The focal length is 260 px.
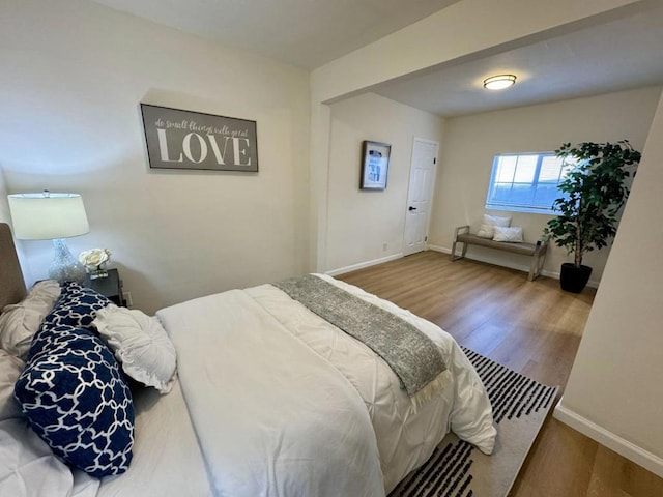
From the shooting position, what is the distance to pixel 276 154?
2852mm

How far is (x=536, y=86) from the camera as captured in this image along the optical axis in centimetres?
307

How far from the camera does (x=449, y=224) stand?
5012 mm

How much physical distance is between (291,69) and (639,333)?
3340 millimetres

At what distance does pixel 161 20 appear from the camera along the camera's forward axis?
200cm

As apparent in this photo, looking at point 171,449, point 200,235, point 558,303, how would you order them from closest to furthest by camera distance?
point 171,449 < point 200,235 < point 558,303

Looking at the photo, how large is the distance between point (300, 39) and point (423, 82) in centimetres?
156

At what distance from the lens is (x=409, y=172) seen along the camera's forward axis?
4422mm

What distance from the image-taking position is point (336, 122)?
3.29 m

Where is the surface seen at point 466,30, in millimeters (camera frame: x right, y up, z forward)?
(865, 1396, 1691)

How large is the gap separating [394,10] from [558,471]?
288cm

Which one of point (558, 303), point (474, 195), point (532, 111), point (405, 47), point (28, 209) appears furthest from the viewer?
point (474, 195)

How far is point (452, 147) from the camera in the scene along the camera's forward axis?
15.7 feet

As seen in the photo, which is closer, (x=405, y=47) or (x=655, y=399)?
(x=655, y=399)

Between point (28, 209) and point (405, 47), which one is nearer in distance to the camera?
point (28, 209)

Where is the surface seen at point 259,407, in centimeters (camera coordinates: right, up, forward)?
(-25, -54, 90)

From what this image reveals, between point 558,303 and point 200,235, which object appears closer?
point 200,235

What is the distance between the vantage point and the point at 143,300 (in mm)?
2377

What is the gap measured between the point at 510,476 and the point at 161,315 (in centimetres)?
197

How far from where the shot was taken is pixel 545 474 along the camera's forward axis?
131cm

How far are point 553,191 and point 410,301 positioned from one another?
287 centimetres

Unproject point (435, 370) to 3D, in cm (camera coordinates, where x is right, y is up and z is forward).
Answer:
(49, -57, 124)

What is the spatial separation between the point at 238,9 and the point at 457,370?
2.70 meters
